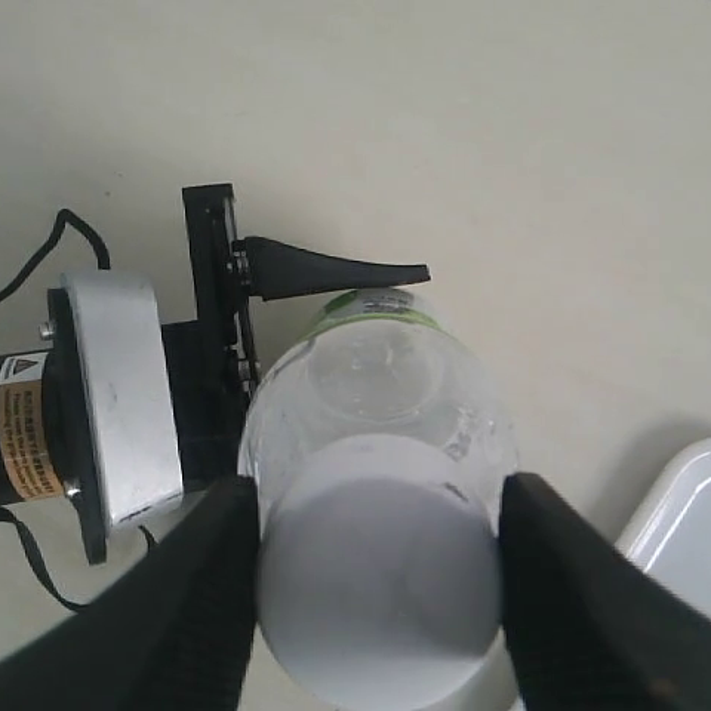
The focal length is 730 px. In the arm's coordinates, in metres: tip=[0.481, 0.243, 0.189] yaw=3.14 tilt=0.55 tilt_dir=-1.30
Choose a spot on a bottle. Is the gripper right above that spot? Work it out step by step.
Bottle: at (393, 603)
Where the gripper would land: (444, 485)
Offset right in the image: about 0.005 m (measured in the arm's xy plane; from this camera angle, the point appears left of the landing spot)
Offset up in the image: about -0.006 m
Image right, in the arm's axes = (cos(yaw), sin(yaw)) = (cos(3.14), sin(3.14)) = (-1.000, 0.002)
Image up, in the arm's axes = (-sin(yaw), cos(yaw)) = (-0.002, -1.000)
Move = offset right * image right + offset up * image up = 0.005 * (-1.000, 0.002) + (-0.006) * (-0.002, -1.000) = (-0.005, 0.006) m
Goal = tip + move = (0.481, 0.243) + (-0.005, 0.006) = (0.476, 0.249) m
Length of the move = sqrt((-0.005)^2 + 0.006^2) = 0.008 m
Lined up (within 0.02 m)? 0.008 < 0.02, so yes
